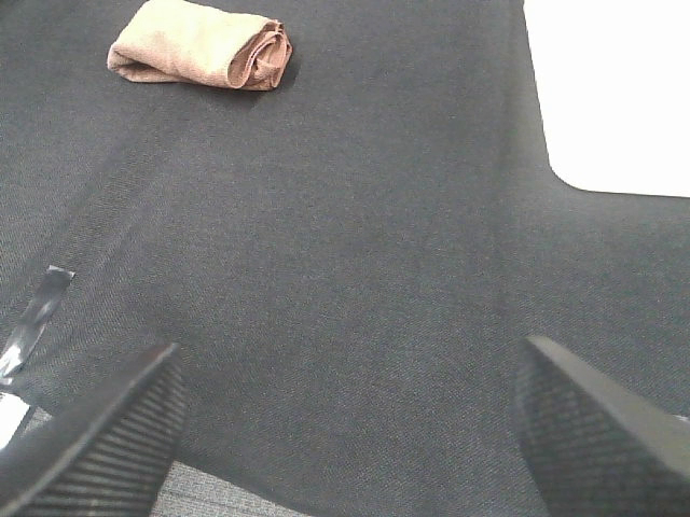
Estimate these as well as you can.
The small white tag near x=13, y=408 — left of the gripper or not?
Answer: yes
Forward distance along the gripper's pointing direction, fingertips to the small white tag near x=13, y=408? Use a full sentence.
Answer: Measured along the approach axis, the fingertips are short of the small white tag near x=13, y=408 by 20 cm.
